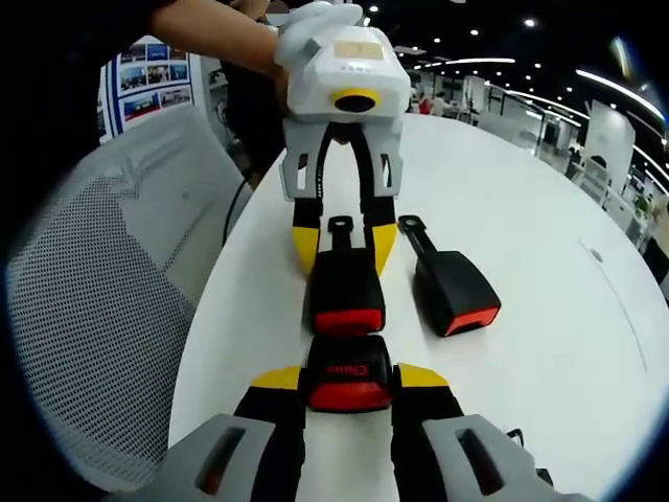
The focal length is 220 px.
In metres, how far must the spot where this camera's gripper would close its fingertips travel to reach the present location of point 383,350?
0.022

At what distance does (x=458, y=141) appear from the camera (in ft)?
2.078

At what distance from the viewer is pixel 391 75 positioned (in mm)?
82

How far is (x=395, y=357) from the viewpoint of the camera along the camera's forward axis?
0.474 feet

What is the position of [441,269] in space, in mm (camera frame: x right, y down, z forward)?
(80, 9, 167)

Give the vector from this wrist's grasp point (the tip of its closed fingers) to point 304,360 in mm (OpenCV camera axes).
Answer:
(-31, 11, 20)

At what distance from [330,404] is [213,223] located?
0.272 m

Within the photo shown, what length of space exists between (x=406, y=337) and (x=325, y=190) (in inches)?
9.80

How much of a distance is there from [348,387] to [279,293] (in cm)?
10.9

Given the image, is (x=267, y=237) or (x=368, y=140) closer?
(x=368, y=140)

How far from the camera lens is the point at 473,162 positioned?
1.517ft

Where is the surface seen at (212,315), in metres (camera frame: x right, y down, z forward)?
(-0.116, 0.051, 0.171)

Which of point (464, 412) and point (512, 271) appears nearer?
point (464, 412)

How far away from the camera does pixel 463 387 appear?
121 mm

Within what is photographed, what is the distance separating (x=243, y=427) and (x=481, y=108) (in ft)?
20.134

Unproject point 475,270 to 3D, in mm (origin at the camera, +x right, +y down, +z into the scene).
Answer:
(111, 10, 162)

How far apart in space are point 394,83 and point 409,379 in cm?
14.7

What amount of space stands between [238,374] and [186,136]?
0.320 m

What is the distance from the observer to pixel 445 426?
50mm

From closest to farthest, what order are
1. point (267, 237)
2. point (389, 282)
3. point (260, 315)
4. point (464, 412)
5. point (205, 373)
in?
1. point (464, 412)
2. point (205, 373)
3. point (260, 315)
4. point (389, 282)
5. point (267, 237)

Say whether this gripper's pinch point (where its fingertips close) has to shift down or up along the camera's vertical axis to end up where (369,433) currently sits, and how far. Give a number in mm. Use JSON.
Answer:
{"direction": "down", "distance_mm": 47}

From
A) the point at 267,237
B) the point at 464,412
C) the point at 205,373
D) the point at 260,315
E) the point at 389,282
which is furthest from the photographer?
the point at 267,237

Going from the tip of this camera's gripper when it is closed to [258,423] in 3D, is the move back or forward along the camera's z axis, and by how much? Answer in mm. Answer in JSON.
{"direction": "back", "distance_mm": 72}

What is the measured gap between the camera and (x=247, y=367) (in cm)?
13.8

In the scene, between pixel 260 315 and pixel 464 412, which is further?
pixel 260 315

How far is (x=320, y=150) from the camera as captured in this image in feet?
0.501

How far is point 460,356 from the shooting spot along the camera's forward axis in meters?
0.140
